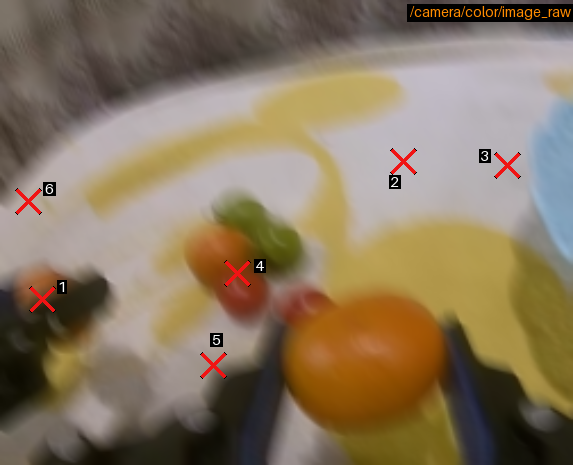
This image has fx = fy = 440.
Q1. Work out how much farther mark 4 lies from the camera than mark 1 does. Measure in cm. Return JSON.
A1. {"value_cm": 8.3}

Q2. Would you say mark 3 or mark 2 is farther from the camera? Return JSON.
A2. {"value": "mark 2"}

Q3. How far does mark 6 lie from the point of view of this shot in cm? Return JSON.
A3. {"value_cm": 45.4}

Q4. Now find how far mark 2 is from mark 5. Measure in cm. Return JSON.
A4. {"value_cm": 18.5}

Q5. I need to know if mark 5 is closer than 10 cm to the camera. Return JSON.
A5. {"value": false}

